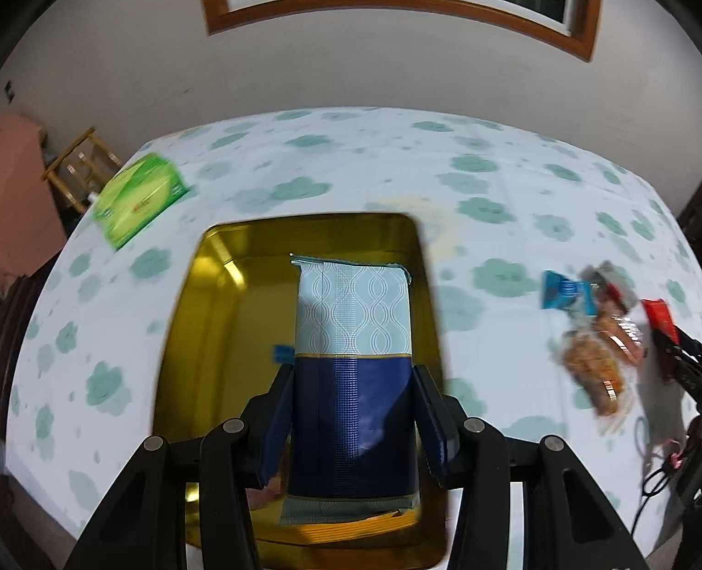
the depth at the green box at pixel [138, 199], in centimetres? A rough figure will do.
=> 27
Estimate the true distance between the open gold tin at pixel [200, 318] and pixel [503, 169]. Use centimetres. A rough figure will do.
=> 40
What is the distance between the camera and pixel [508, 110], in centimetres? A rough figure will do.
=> 88
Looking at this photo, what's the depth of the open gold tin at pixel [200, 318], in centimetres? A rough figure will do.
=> 20
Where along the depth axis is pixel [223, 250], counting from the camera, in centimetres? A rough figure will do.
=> 23
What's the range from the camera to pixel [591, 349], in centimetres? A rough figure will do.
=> 17
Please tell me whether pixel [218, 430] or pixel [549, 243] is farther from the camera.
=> pixel [549, 243]
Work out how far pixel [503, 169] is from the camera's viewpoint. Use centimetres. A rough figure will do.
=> 33
